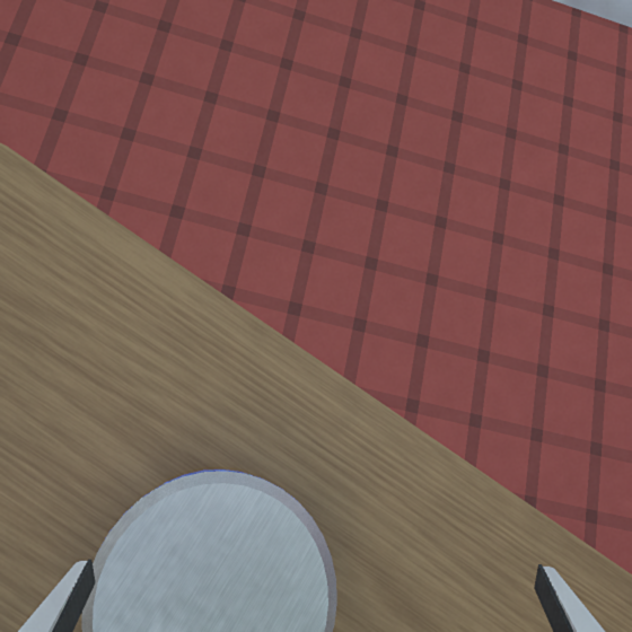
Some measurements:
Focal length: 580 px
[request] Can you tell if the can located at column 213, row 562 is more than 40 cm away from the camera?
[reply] No.
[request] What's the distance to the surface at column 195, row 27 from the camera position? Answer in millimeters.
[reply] 282 mm.
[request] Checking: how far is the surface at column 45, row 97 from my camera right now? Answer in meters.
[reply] 0.259 m.
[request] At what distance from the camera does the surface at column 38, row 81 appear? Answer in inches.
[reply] 10.2 in.
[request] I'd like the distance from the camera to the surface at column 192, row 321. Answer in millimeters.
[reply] 247 mm.
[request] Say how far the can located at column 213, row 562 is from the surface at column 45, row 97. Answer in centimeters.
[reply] 21.1 cm.
